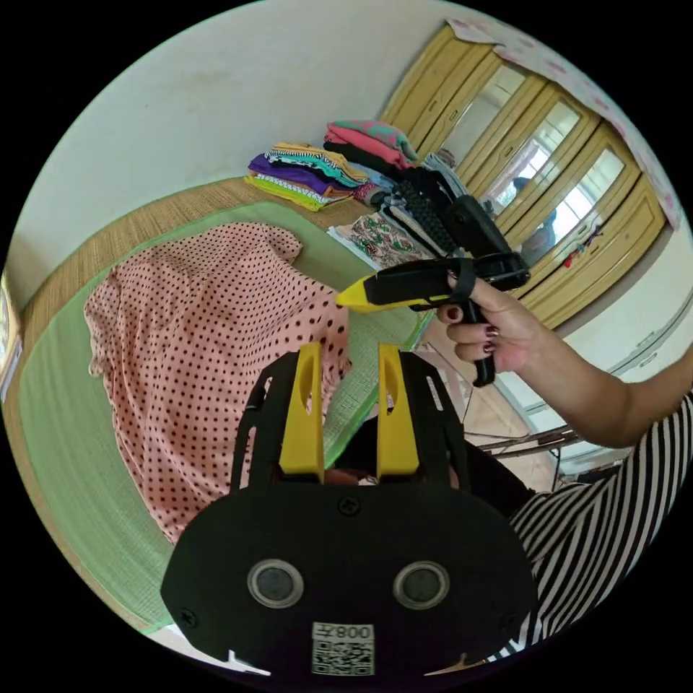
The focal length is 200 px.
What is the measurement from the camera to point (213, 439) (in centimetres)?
24.7

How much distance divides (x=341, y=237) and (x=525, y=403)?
2.051 metres

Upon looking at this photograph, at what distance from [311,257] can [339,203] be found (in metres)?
0.436

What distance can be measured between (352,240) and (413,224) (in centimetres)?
37.5

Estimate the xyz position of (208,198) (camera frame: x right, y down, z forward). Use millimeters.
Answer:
(-481, -526, 468)

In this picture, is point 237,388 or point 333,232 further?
point 333,232

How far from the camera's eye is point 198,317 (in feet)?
1.008

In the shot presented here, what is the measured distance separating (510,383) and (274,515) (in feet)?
6.427

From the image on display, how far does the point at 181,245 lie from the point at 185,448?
1.519 feet

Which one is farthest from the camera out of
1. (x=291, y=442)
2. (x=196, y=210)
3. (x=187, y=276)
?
(x=196, y=210)

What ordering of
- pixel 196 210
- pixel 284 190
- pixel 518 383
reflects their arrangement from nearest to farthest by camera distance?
pixel 196 210, pixel 284 190, pixel 518 383

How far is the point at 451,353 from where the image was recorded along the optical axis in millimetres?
1364

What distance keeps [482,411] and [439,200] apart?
1.390 meters

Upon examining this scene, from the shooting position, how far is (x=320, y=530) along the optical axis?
4.1cm

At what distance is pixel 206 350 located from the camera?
29.1 centimetres

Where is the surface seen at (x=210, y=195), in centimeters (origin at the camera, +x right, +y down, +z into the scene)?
(-48.8, -55.5, 47.9)

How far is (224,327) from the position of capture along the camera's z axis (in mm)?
316

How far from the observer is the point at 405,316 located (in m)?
0.516

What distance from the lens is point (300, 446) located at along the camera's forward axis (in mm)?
68

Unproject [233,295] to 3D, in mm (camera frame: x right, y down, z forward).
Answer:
(-229, -115, 355)

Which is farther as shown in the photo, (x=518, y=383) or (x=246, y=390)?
(x=518, y=383)

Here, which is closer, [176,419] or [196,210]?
[176,419]

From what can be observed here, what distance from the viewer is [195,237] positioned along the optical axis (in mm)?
377
